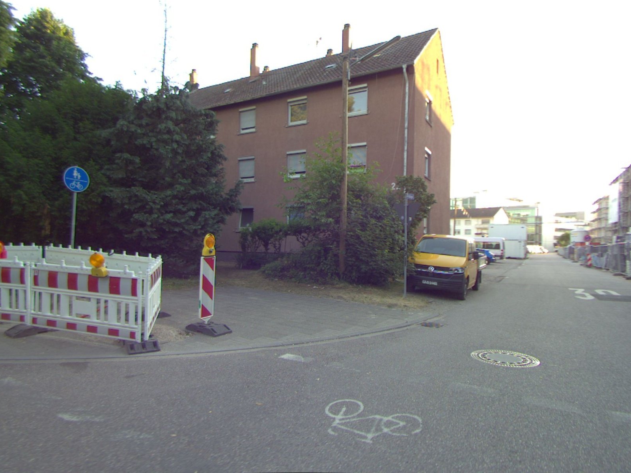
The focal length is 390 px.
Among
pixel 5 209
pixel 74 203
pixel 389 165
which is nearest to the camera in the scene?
pixel 74 203

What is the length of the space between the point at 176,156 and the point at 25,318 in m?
7.24

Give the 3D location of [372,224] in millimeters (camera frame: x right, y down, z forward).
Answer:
(2128, -411, 14470)

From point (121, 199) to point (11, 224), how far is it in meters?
4.57

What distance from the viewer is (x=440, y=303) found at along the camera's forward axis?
37.8ft

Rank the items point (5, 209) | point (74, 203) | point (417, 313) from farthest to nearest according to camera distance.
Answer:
point (5, 209), point (74, 203), point (417, 313)

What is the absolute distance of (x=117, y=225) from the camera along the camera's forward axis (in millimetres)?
11728

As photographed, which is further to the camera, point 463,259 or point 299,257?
point 299,257

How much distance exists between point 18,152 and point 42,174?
3.06 feet

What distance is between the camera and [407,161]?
17812 mm

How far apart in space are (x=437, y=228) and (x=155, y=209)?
1640 centimetres

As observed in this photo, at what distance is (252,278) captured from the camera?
13.9m

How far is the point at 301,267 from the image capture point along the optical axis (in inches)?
564

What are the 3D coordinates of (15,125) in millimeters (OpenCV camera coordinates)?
(-9414, -3331, 11915)

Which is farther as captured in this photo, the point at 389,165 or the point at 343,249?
the point at 389,165

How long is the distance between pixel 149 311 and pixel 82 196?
651cm

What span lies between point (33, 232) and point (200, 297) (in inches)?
345

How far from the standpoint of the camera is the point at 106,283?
557cm

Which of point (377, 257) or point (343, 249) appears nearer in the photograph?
point (377, 257)

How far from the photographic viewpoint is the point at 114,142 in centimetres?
1278

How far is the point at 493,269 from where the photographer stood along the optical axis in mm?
30258

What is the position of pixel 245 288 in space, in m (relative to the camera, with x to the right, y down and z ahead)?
(-2.22, 1.58, 12.26)

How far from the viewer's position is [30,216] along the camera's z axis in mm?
12031
